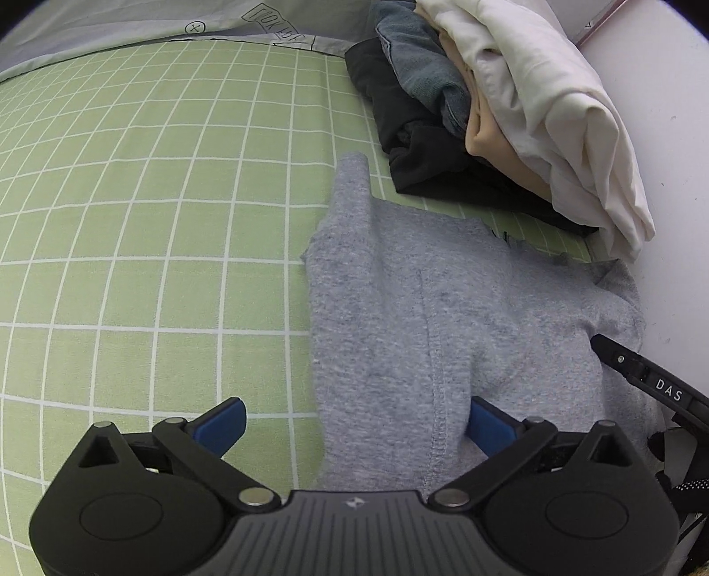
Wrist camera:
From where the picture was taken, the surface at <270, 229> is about 20.4 cm away.
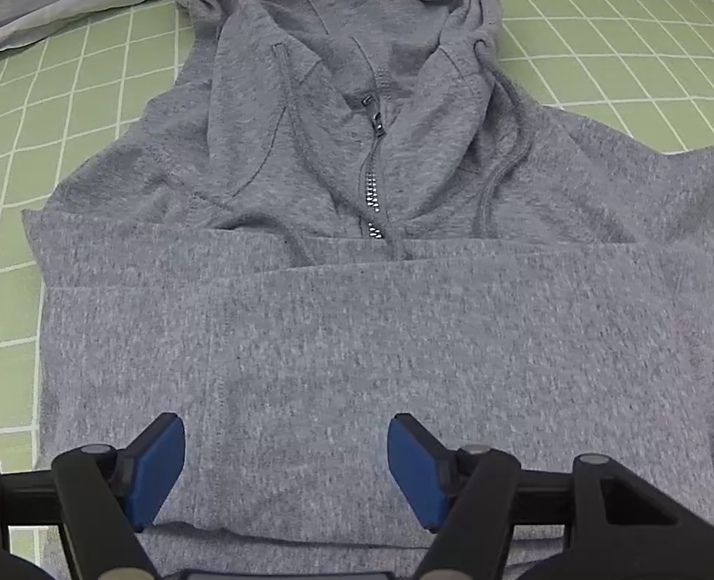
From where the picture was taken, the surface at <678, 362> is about 19.8 cm away.
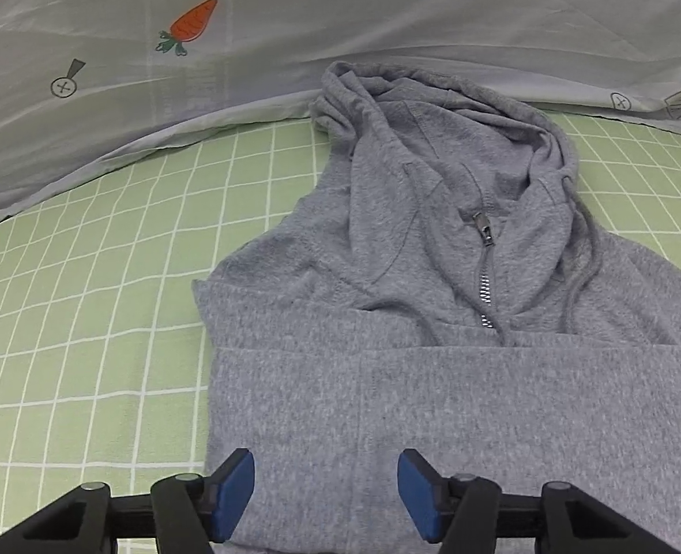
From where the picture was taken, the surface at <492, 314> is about 22.8 cm away.
